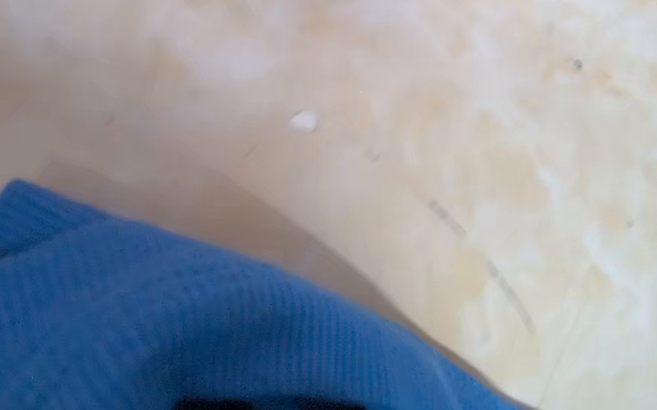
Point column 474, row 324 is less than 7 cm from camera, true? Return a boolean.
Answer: false
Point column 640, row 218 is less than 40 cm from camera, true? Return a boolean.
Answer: true
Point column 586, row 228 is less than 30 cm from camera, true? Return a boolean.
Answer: true
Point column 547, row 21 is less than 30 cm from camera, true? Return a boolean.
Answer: true
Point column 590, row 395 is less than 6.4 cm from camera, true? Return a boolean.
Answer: false
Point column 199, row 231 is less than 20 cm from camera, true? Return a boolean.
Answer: true
